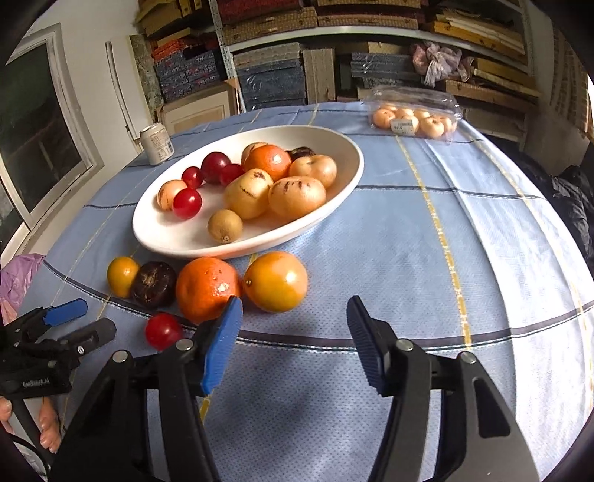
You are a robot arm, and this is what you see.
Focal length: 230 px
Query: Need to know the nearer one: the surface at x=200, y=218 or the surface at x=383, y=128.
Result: surface at x=200, y=218
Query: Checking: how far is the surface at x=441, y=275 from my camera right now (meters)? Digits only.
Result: 0.141
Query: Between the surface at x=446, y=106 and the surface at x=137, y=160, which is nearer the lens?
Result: surface at x=446, y=106
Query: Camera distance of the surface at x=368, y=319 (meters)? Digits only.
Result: 0.089
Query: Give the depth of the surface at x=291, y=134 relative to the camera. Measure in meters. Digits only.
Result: 0.301
